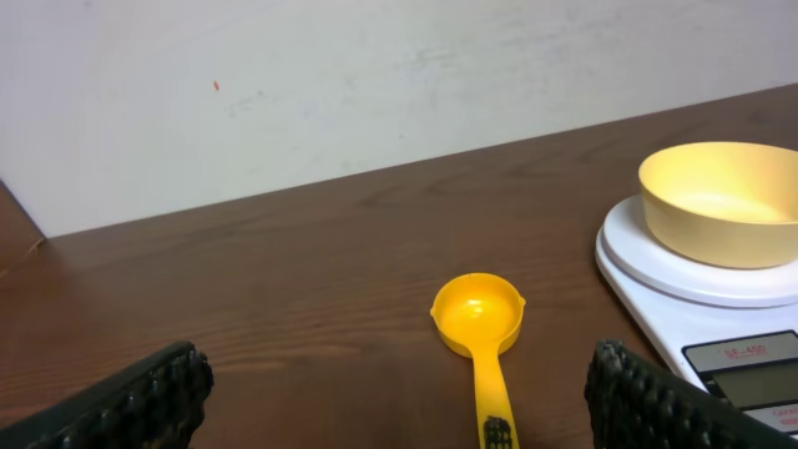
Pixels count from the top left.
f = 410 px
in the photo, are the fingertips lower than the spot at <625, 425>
No

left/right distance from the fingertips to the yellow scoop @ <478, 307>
Right: 6.1 cm

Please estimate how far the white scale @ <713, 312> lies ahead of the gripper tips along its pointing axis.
13.7 cm

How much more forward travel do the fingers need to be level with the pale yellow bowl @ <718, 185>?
23.5 cm

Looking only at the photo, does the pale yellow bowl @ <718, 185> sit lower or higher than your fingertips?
Higher

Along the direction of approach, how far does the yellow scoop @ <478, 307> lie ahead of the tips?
19.0 cm

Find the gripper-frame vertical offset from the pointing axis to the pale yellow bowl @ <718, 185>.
Down: 4.2 cm

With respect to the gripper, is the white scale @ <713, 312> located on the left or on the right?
Right

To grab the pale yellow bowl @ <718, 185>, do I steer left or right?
Right

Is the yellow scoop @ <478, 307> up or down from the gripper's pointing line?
Down

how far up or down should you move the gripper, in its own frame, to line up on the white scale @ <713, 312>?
Down: 9.2 cm

